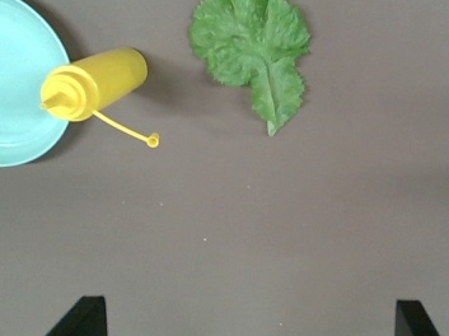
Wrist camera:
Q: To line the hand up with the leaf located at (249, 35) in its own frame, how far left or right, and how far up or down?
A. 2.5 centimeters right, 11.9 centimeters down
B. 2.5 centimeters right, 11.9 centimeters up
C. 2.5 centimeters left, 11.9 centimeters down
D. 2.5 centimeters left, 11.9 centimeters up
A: D
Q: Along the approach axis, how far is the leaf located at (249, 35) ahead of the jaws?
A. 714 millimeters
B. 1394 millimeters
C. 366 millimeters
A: C
